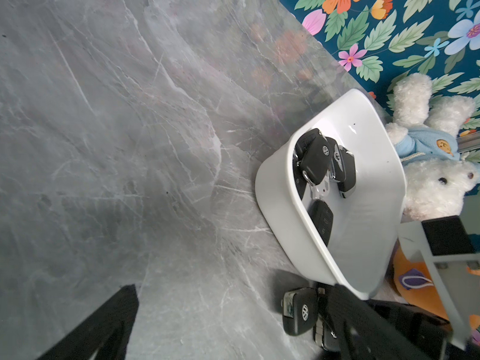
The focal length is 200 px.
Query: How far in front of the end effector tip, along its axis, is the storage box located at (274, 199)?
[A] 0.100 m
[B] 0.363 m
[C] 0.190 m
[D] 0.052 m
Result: A
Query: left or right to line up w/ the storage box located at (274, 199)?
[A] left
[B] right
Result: B
